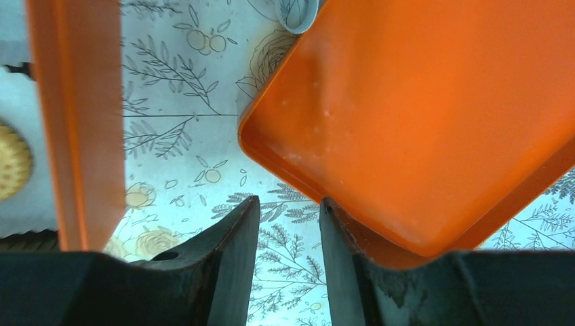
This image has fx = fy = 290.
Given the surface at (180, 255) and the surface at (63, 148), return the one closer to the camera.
the surface at (180, 255)
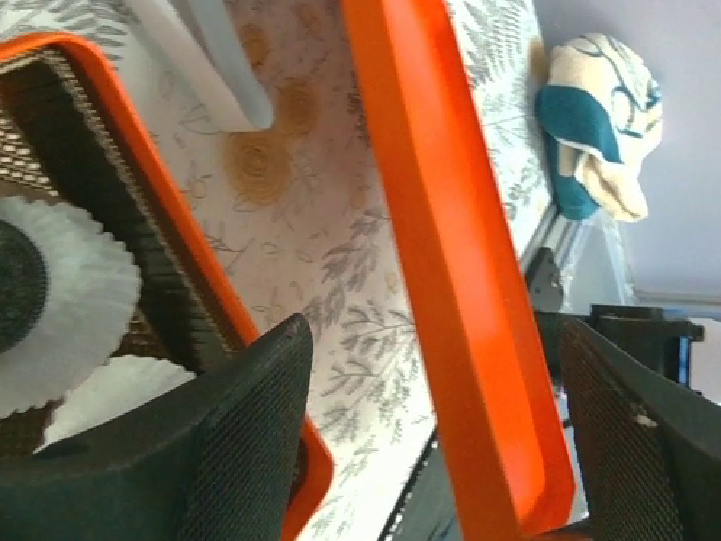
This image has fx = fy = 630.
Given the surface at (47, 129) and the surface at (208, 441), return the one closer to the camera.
the surface at (208, 441)
